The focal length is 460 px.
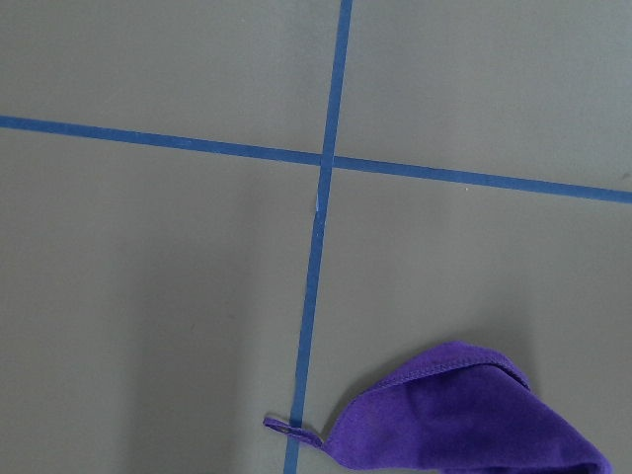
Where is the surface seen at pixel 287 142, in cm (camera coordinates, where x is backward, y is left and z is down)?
(-38.6, 2.5, -7.9)

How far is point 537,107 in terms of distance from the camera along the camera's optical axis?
39.6 centimetres

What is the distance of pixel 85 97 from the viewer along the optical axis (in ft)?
1.259

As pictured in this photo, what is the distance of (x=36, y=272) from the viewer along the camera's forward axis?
1.213ft

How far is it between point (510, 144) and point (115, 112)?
33.7 centimetres

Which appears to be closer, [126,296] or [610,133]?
[126,296]

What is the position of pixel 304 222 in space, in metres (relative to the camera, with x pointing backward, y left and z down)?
(-0.381, 0.010, -0.011)

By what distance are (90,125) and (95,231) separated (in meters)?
0.089

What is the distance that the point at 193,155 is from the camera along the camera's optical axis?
38.2 cm

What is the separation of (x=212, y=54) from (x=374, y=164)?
0.548ft

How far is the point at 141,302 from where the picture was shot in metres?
0.371

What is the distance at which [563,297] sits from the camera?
383mm

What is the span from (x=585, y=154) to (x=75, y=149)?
433 mm

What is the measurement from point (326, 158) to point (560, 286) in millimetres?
225

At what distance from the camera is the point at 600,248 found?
0.387 metres

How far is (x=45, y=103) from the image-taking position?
15.04 inches

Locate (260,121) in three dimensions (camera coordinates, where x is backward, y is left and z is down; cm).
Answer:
(-38.7, 4.8, -9.6)

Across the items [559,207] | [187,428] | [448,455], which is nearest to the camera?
[448,455]

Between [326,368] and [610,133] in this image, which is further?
[610,133]

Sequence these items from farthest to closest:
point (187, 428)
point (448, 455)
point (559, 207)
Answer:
point (559, 207), point (187, 428), point (448, 455)

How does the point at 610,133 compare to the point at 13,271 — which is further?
the point at 610,133

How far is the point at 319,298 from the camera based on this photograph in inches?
14.80

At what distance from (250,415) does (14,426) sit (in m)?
0.186
